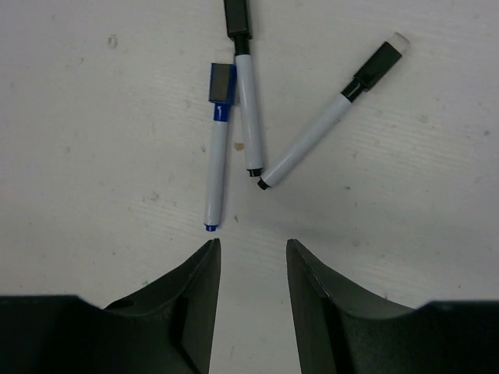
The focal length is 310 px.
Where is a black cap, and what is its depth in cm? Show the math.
Pixel: (238, 17)
Edges: (226, 20), (248, 18)
Apparent size = √((248 − 226)² + (20 − 18)²) = 22 px
Real size ≈ 1.2 cm
Distance = focal length × real size / apparent size = 310 × 1.2 / 22 = 16.9 cm
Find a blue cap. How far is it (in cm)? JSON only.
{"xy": [222, 82], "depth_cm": 17.6}
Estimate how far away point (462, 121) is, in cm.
16.6
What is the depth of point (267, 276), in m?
0.207
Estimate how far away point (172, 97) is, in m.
0.195
